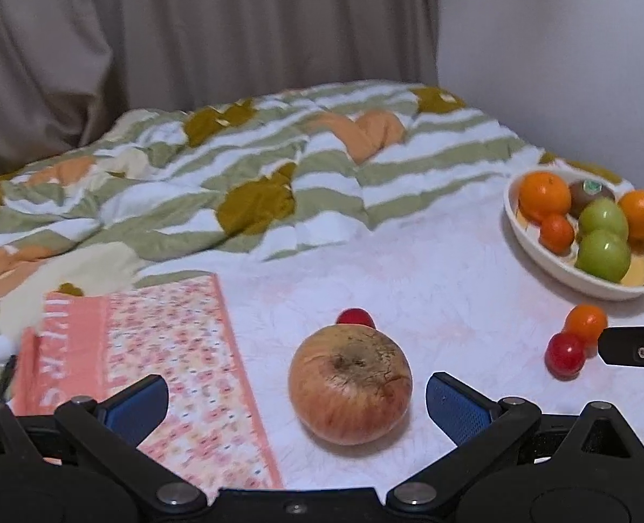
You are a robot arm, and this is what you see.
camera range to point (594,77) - 0.752 metres
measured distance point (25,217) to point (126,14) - 0.694 metres
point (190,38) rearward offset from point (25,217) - 0.417 metres
